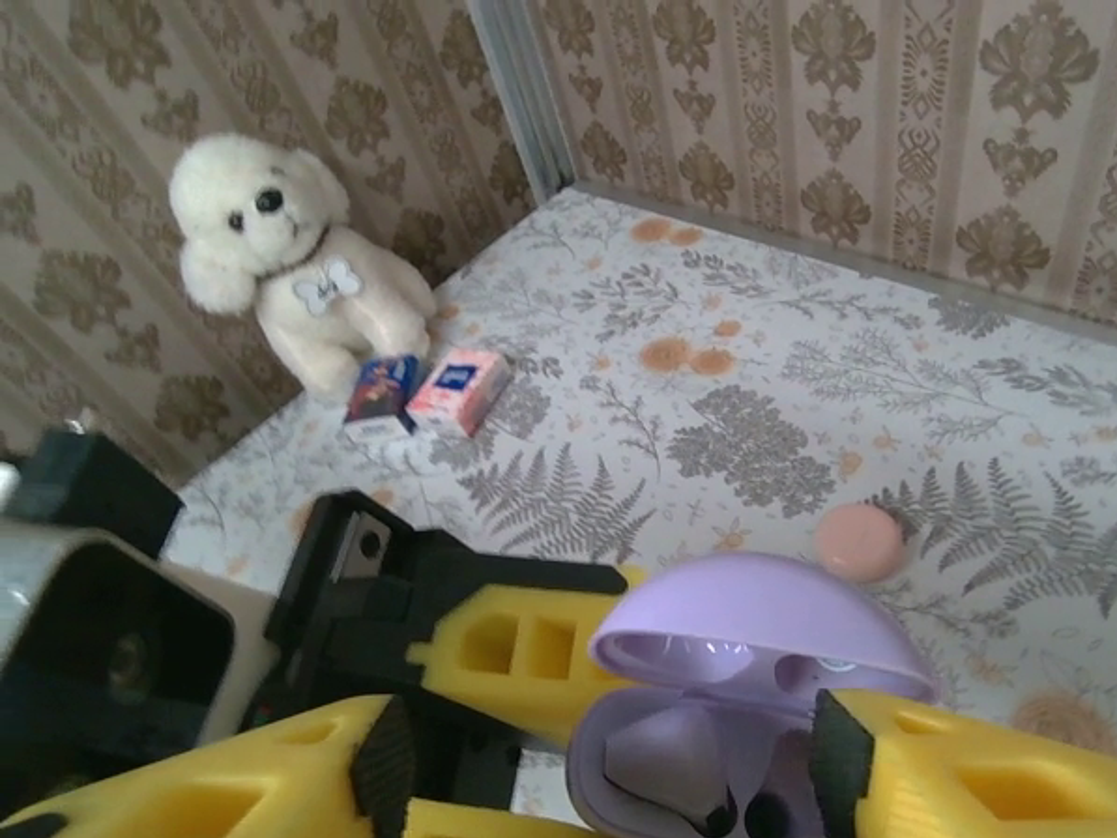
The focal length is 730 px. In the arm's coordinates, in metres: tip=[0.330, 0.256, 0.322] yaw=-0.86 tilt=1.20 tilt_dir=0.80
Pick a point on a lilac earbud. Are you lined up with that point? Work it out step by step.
Lilac earbud: at (663, 758)
Where the gripper would land if lowered vertically: (629, 753)
Error right in the picture ~ 0.004 m
Error up in the picture ~ -0.001 m
Picture right, in the arm's axes = (cos(yaw), sin(yaw)) = (cos(-0.86), sin(-0.86)) = (0.652, -0.758)
Picture up, in the arm's axes = (-sin(yaw), cos(yaw)) = (0.758, 0.652)
Move = error right * picture right + error up * picture up = 0.004 * (0.652, -0.758) + (-0.001) * (0.758, 0.652) = (0.002, -0.004) m
New position = tip + move = (0.330, 0.256) + (0.002, -0.004) = (0.332, 0.252) m
Length of the move = sqrt(0.002**2 + (-0.004)**2) = 0.004 m
Lined up (within 0.02 m)? 0.004 < 0.02, so yes
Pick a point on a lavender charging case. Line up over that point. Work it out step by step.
Lavender charging case: at (741, 635)
Where the gripper would land if lowered vertically: (629, 753)
Error right in the picture ~ 0.018 m
Error up in the picture ~ 0.008 m
Picture right, in the arm's axes = (cos(yaw), sin(yaw)) = (cos(-0.86), sin(-0.86)) = (0.652, -0.758)
Picture up, in the arm's axes = (-sin(yaw), cos(yaw)) = (0.758, 0.652)
Move = error right * picture right + error up * picture up = 0.018 * (0.652, -0.758) + 0.008 * (0.758, 0.652) = (0.018, -0.008) m
New position = tip + move = (0.330, 0.256) + (0.018, -0.008) = (0.348, 0.248) m
Length of the move = sqrt(0.018**2 + (-0.008)**2) = 0.01970 m
Lined up already (within 0.02 m)? 0.01970 < 0.02, so yes
